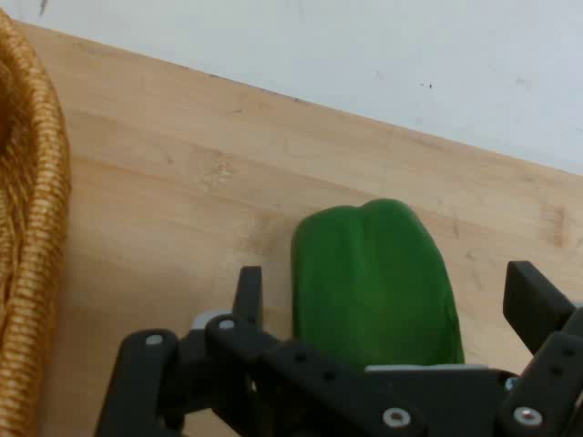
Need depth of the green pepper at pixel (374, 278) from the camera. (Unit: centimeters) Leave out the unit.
20.1

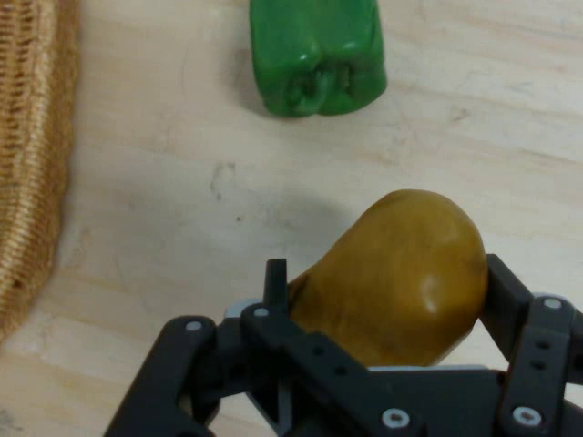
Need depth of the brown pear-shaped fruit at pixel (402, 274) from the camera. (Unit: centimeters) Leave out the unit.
16.7

